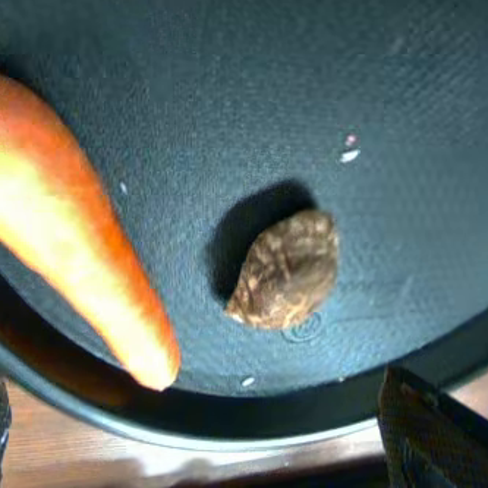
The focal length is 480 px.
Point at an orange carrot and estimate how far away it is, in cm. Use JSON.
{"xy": [44, 217], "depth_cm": 12.2}
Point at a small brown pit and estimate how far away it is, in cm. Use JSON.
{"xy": [285, 267], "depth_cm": 17.3}
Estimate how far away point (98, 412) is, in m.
0.18
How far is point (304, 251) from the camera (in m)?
0.17
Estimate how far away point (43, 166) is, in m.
0.12
